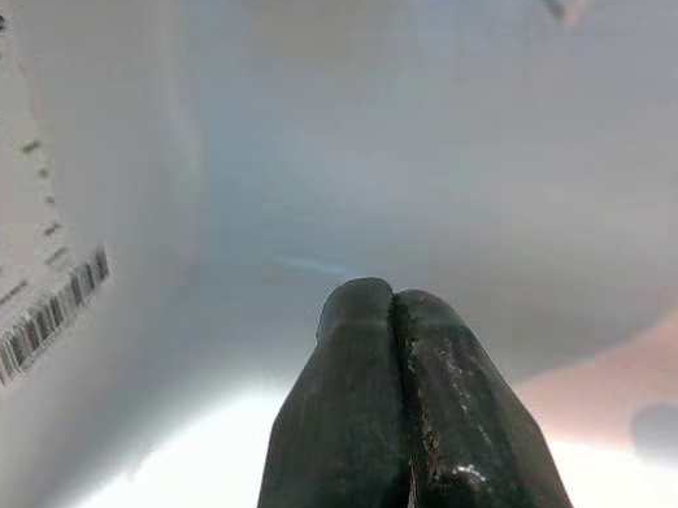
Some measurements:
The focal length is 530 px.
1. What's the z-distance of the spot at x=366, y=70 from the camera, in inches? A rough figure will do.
9
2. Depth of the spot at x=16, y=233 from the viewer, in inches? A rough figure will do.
6
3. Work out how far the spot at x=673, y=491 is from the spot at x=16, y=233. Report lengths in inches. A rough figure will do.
11
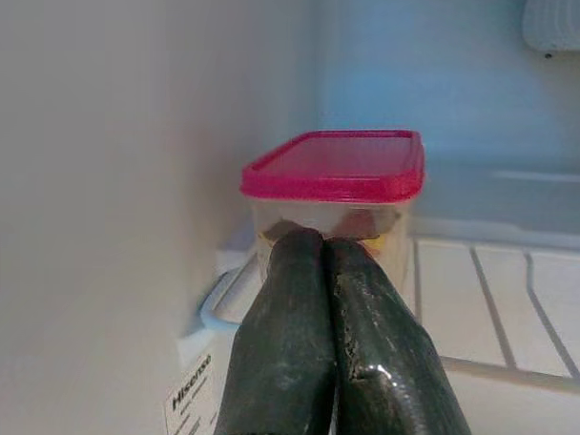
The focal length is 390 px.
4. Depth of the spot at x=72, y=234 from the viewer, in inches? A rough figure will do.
4
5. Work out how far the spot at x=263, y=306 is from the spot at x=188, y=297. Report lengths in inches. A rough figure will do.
4
